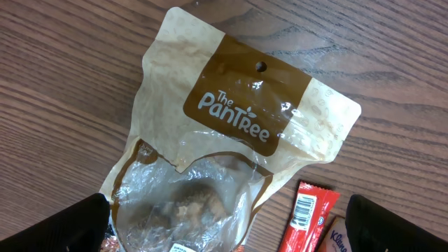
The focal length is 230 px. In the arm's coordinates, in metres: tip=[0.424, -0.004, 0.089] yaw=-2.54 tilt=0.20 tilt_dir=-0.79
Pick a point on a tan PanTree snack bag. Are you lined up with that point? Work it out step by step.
Tan PanTree snack bag: pixel (239, 121)
Spot straight below the gripper: (226, 150)
Error right in the image ≈ 0.008 m
Error up in the image ≈ 0.022 m
Image right, in the arm's axes = (cos(yaw), sin(yaw)) = (cos(-2.54), sin(-2.54)) = (-0.824, -0.566)
Image up, in the arm's axes = (-sin(yaw), cos(yaw)) = (0.566, -0.824)
Move = error right × image right + error up × image up = 0.008 × (-0.824, -0.566) + 0.022 × (0.566, -0.824) = (0.006, -0.023) m
Goal = tip + move = (0.424, -0.004) + (0.006, -0.023) = (0.430, -0.027) m
Length of the move = √(0.006² + (-0.023)²) = 0.024 m
Lined up (within 0.02 m)? 0.024 ≥ 0.02, so no
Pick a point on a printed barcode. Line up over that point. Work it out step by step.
Printed barcode: pixel (305, 202)
Spot straight below the gripper: (226, 150)
Error right in the image ≈ 0.066 m
Error up in the image ≈ -0.052 m
Image right, in the arm's axes = (cos(yaw), sin(yaw)) = (cos(-2.54), sin(-2.54)) = (-0.824, -0.566)
Image up, in the arm's axes = (-sin(yaw), cos(yaw)) = (0.566, -0.824)
Move = error right × image right + error up × image up = 0.066 × (-0.824, -0.566) + (-0.052) × (0.566, -0.824) = (-0.084, 0.005) m
Goal = tip + move = (0.424, -0.004) + (-0.084, 0.005) = (0.340, 0.001) m
Length of the move = √((-0.084)² + 0.005²) = 0.084 m
Already lined up (within 0.02 m)? 0.084 ≥ 0.02, so no
